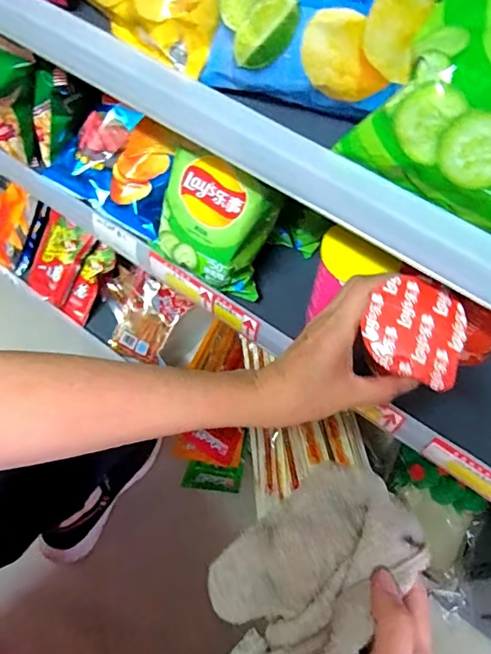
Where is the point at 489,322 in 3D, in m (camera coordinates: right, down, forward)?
(0.221, -0.004, 0.417)

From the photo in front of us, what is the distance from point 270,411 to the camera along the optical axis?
34.7cm

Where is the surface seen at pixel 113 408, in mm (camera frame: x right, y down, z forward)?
(-82, 51, 313)

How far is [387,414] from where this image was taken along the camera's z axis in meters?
0.441

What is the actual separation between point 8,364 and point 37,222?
59.5 cm

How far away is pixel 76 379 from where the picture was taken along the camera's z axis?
1.002ft

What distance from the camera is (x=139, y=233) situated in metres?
0.521

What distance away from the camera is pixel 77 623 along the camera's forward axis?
2.399 feet

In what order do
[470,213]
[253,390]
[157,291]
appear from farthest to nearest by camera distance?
[157,291] → [253,390] → [470,213]

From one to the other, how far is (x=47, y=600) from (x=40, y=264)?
50.9cm

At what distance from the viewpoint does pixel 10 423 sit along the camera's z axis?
0.293 metres

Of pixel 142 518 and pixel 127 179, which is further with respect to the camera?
pixel 142 518

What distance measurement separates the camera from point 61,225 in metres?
0.807

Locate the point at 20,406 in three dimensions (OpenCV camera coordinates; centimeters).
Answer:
(-13.0, 4.6, 29.3)

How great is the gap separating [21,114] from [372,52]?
44.1 cm

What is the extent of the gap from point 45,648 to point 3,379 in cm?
61.2

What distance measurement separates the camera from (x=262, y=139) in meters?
0.290

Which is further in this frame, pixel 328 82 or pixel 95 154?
pixel 95 154

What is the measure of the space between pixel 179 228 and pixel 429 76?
0.949ft

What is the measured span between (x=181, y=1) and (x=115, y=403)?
25.3 cm

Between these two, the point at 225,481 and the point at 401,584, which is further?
the point at 225,481

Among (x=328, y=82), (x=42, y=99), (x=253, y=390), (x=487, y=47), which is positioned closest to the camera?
(x=487, y=47)

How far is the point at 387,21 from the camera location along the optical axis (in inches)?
9.89
